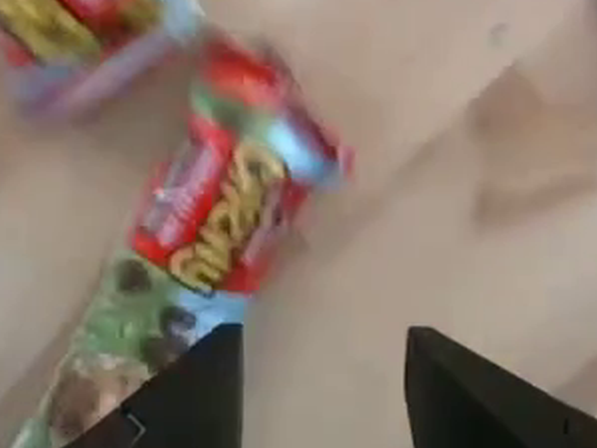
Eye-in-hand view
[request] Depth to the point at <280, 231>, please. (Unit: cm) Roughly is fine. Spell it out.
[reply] fifteen centimetres
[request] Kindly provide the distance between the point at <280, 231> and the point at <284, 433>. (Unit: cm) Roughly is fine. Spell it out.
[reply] six centimetres
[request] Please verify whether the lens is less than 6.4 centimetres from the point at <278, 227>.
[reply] nope
